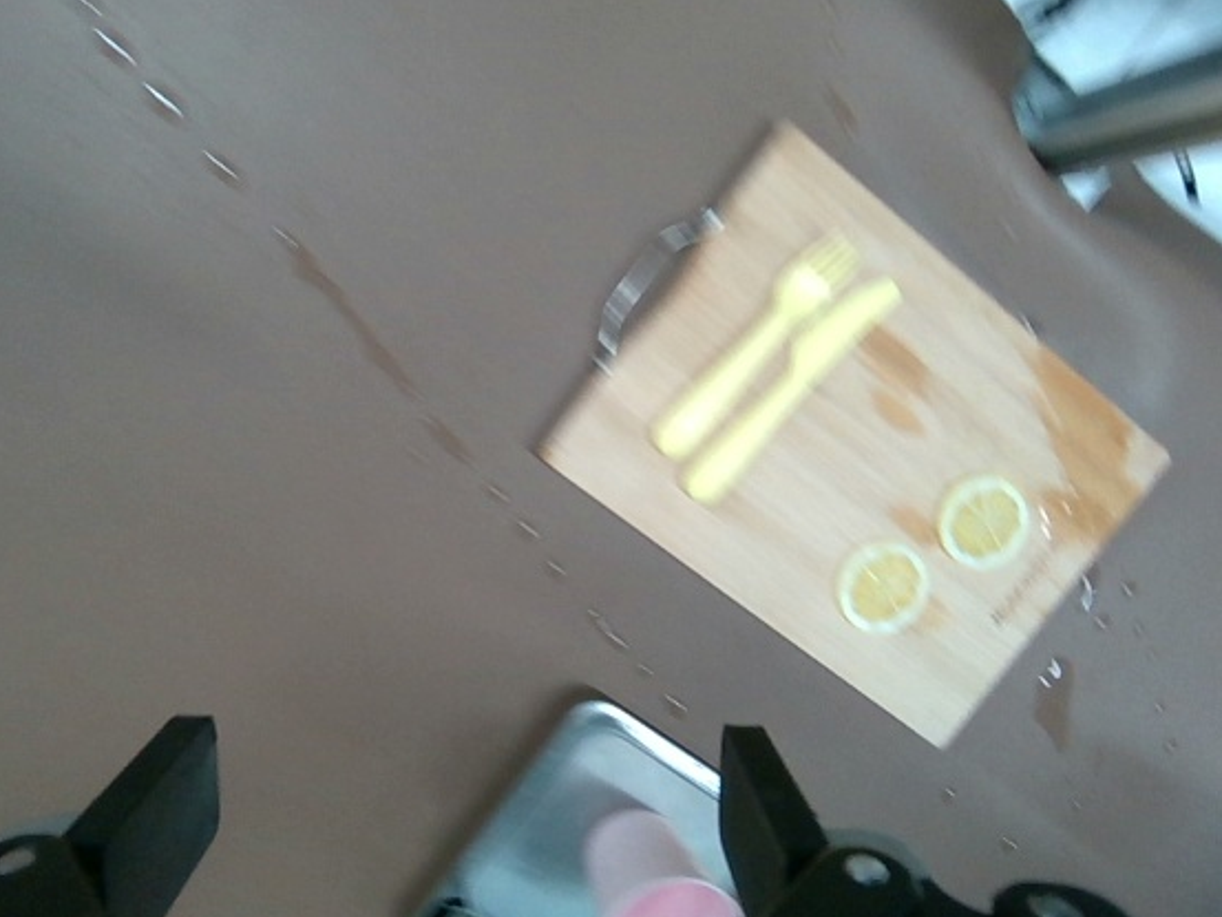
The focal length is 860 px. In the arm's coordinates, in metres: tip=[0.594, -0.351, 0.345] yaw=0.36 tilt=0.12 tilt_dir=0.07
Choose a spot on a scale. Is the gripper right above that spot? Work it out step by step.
Scale: at (551, 847)
Where the gripper would land: (438, 481)
Gap right in the image ≈ 0.060 m
Gap up in the image ≈ -0.221 m
Image right, in the arm's axes = (cos(yaw), sin(yaw)) = (cos(0.36), sin(0.36)) = (0.936, 0.352)
Image up, in the arm's axes = (-sin(yaw), cos(yaw)) = (-0.352, 0.936)
Move = gap right × image right + gap up × image up = 0.060 × (0.936, 0.352) + (-0.221) × (-0.352, 0.936) = (0.134, -0.186) m
New position = tip + move = (0.594, -0.351) + (0.134, -0.186) = (0.728, -0.537) m
Length of the move = √(0.134² + (-0.186)²) = 0.229 m
Lined up (within 0.02 m)? 0.229 ≥ 0.02, so no
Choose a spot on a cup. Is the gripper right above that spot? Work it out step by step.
Cup: at (659, 915)
Where the gripper would land: (438, 481)
Gap right in the image ≈ 0.101 m
Gap up in the image ≈ -0.205 m
Image right, in the arm's axes = (cos(yaw), sin(yaw)) = (cos(0.36), sin(0.36)) = (0.936, 0.352)
Image up, in the arm's axes = (-sin(yaw), cos(yaw)) = (-0.352, 0.936)
Move = gap right × image right + gap up × image up = 0.101 × (0.936, 0.352) + (-0.205) × (-0.352, 0.936) = (0.167, -0.156) m
New position = tip + move = (0.594, -0.351) + (0.167, -0.156) = (0.761, -0.507) m
Length of the move = √(0.167² + (-0.156)²) = 0.229 m
Lined up (within 0.02 m)? 0.229 ≥ 0.02, so no
